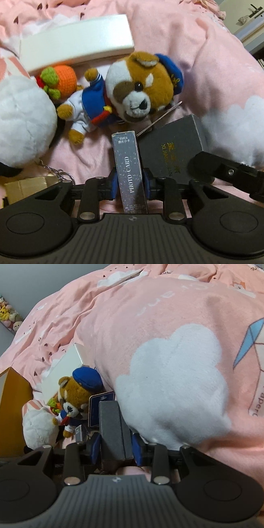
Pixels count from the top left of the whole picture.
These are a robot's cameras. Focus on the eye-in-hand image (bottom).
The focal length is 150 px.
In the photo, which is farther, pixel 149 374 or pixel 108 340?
pixel 108 340

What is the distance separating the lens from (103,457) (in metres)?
0.116

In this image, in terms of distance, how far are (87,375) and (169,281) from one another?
17.4cm

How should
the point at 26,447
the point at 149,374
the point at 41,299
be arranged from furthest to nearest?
the point at 41,299
the point at 26,447
the point at 149,374

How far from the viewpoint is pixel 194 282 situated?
12.3cm

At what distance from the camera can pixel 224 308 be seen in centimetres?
9.1

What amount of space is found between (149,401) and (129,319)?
3.73 inches

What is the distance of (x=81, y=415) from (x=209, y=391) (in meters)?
0.190

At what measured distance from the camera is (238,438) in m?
0.076

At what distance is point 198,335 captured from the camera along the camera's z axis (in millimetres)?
90

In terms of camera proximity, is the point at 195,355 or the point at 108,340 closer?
the point at 195,355

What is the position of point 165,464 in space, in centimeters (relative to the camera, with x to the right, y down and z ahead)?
(1.7, 3.4, 6.9)

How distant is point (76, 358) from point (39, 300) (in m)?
1.995

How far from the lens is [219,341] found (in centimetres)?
8.4

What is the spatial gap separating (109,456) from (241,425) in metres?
0.101

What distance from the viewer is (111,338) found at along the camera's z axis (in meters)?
0.158

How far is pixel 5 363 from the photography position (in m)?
0.525

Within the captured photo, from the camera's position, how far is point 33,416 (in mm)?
246

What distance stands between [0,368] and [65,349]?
50.4 cm

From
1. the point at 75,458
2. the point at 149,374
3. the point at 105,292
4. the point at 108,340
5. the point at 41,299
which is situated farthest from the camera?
the point at 41,299

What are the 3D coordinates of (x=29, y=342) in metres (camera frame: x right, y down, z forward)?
(-0.448, -0.244, 0.535)

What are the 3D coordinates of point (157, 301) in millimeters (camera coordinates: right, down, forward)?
(28, -95, 130)

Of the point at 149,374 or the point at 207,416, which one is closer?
the point at 207,416
